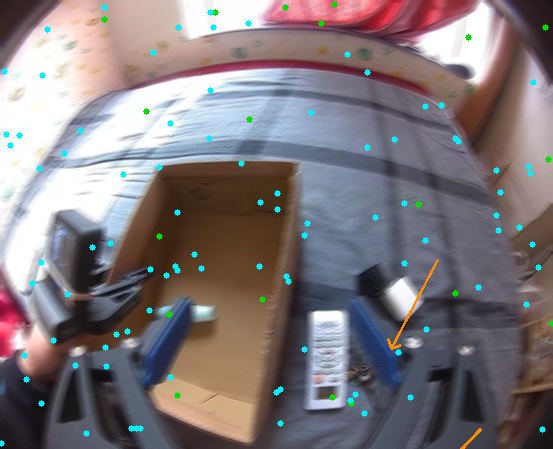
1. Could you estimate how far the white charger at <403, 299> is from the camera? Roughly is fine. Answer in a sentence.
Looking through the camera, the white charger at <403, 299> is about 246 mm away.
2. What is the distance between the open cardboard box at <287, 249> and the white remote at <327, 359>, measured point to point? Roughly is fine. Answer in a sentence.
distance from the open cardboard box at <287, 249> to the white remote at <327, 359> is roughly 148 mm
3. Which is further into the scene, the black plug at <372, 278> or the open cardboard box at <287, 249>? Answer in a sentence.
Of the black plug at <372, 278> and the open cardboard box at <287, 249>, the one sitting further away is the black plug.
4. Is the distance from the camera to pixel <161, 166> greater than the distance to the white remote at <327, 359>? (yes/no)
Yes.
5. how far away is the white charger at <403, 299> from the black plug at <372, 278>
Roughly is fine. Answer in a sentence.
As the crow flies, the black plug at <372, 278> to the white charger at <403, 299> is 59 mm.
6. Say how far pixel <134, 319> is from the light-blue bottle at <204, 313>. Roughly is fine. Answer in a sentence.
Going straight from pixel <134, 319> to the light-blue bottle at <204, 313> covers 114 mm.
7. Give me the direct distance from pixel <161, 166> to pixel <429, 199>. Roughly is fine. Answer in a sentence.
Measured point to point, pixel <161, 166> and pixel <429, 199> are 493 mm apart.
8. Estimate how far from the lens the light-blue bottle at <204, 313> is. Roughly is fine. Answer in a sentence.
The photo places the light-blue bottle at <204, 313> at a depth of 259 mm.
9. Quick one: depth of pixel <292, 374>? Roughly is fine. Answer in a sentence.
The camera sees pixel <292, 374> at a depth of 233 mm.
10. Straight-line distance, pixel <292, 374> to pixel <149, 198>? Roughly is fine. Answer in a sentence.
Taking depth into account, pixel <292, 374> and pixel <149, 198> are 313 mm apart.
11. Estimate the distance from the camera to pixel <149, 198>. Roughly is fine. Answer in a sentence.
From the lens, pixel <149, 198> is about 273 mm away.
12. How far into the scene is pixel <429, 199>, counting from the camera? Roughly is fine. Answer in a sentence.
Seen from the camera, pixel <429, 199> lies at a depth of 344 mm.
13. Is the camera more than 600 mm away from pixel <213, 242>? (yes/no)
No.
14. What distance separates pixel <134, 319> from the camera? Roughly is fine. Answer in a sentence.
From where the picture was taken, pixel <134, 319> is about 247 mm away.
